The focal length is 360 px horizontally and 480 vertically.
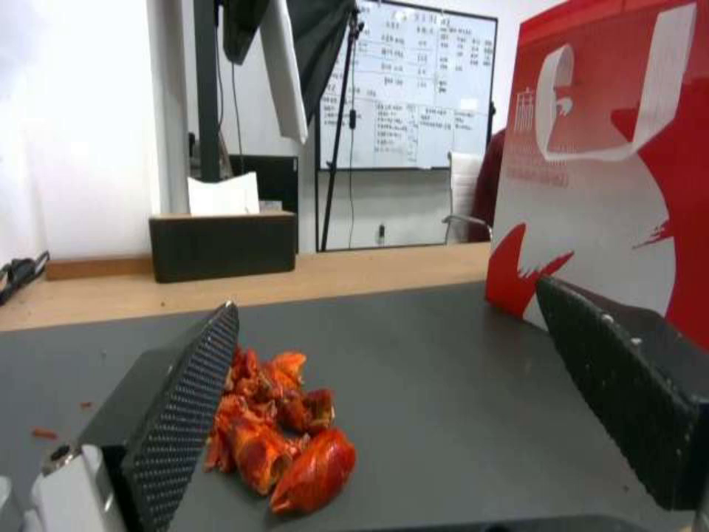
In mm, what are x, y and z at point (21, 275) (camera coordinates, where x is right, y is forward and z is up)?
(-477, 504, -7)

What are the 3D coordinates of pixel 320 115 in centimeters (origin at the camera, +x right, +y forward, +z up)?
(-23.1, 240.9, 77.6)

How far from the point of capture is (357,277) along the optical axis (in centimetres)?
62.1

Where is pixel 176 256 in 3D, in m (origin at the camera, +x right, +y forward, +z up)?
(-0.278, 0.553, 0.015)

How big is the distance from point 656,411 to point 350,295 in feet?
1.538

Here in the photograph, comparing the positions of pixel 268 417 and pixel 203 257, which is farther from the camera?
pixel 203 257

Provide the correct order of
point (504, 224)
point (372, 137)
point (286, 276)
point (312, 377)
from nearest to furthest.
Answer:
1. point (312, 377)
2. point (504, 224)
3. point (286, 276)
4. point (372, 137)

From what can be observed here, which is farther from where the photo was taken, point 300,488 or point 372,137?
point 372,137

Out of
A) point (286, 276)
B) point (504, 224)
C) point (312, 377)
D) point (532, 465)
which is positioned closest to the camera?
point (532, 465)

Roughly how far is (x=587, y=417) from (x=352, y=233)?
2615 mm

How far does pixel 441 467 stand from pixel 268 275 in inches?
16.96

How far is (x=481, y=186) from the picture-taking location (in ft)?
6.320

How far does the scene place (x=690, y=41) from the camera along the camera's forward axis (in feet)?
0.979

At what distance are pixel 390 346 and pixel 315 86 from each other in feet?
3.279

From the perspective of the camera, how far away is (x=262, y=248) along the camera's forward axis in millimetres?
609

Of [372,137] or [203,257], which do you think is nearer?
[203,257]

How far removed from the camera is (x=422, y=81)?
8.530ft

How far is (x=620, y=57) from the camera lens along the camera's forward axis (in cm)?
34.3

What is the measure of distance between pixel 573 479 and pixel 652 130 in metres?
0.255

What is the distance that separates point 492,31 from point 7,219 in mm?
2978

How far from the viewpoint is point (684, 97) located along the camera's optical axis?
0.307 m

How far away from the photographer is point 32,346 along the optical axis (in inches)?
14.45

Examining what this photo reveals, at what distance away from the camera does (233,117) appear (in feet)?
7.846
